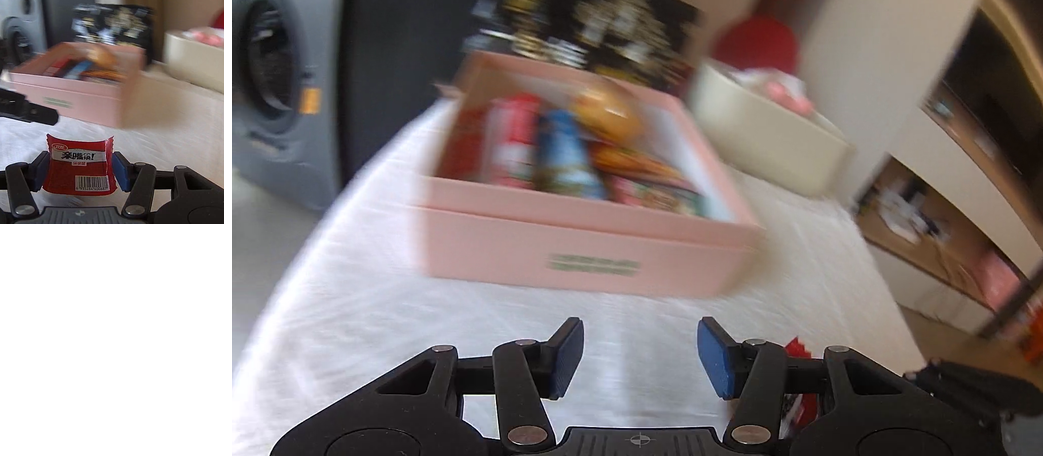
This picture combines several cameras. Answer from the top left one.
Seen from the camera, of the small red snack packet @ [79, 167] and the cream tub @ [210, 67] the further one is the cream tub.
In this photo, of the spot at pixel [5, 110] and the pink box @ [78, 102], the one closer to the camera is the spot at pixel [5, 110].
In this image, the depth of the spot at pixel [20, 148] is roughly 23.2 cm.
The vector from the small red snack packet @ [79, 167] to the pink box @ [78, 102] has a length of 15.1 cm.
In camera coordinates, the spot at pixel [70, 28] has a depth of 71.3 cm.
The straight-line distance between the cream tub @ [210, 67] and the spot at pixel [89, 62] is 26.3 cm.
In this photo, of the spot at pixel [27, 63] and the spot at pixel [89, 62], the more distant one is the spot at pixel [89, 62].
